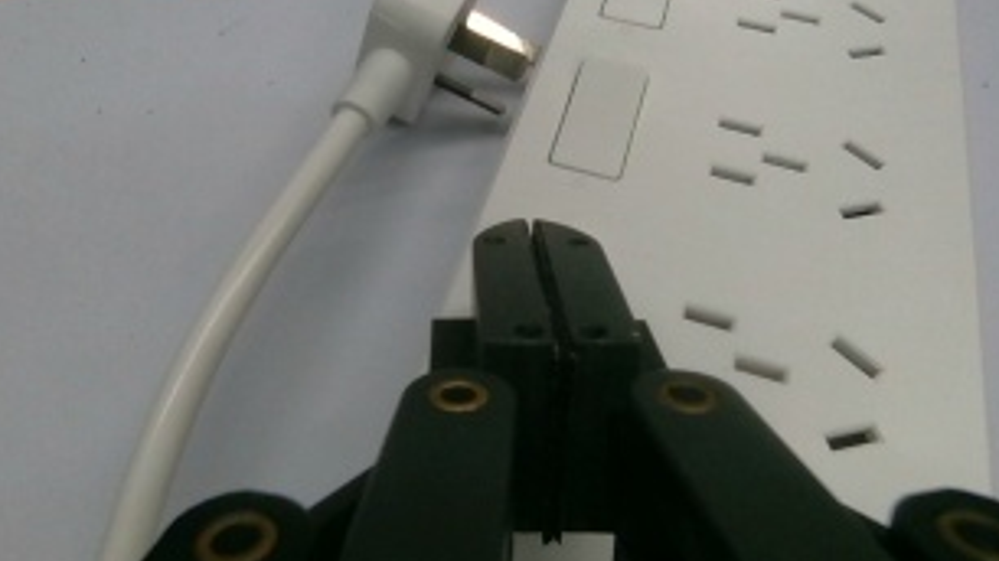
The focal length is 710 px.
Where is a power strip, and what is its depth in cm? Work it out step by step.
Position in the image: (739, 138)
Endpoints: (481, 216), (969, 182)
Apparent size = √((969 − 481)² + (216 − 182)²) = 489 px
Actual size ≈ 9.2 cm
Distance from the camera = focal length × actual size ÷ apparent size = 710 × 9.2 ÷ 489 = 13.4 cm
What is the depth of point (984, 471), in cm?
10.3
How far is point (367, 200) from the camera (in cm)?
16.1
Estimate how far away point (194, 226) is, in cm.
15.6
